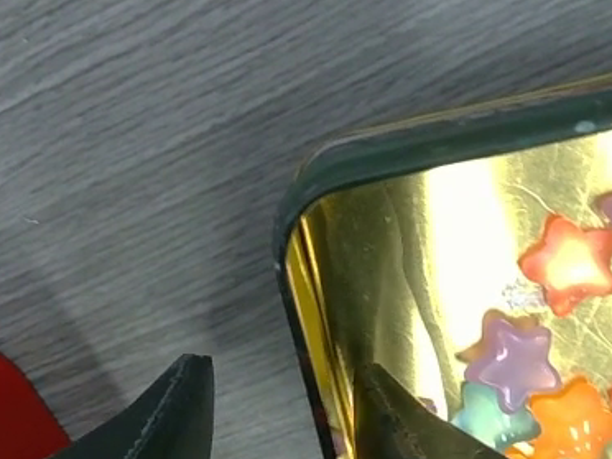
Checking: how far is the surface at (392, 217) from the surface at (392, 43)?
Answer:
3.7 centimetres
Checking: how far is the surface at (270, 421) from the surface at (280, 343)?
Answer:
2.3 centimetres
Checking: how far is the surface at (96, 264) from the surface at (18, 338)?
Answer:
3.1 centimetres
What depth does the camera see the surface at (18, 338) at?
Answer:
16.3 centimetres
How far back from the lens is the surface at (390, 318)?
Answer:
14.7 centimetres
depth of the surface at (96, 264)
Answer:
15.7 centimetres
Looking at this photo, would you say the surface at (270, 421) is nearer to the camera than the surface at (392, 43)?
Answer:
No
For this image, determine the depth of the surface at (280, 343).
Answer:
16.0 centimetres
